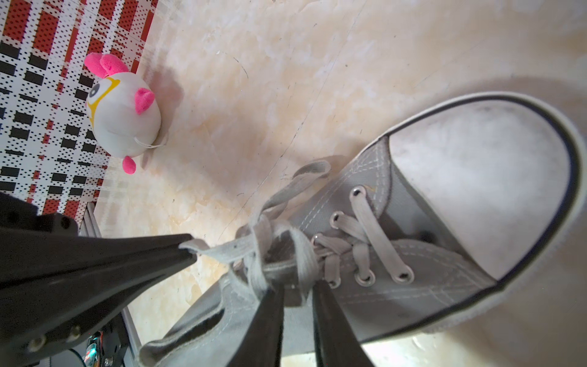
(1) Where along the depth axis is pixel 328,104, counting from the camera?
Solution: Pixel 328,104 sits about 6.7 in away.
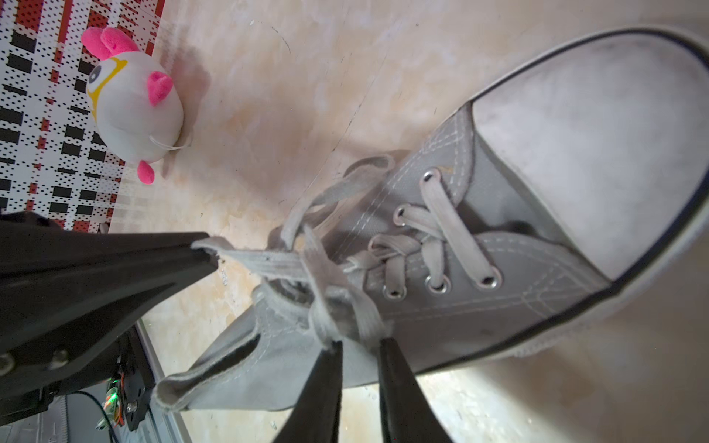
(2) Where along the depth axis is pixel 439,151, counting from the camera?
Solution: Pixel 439,151 sits about 3.9 in away.
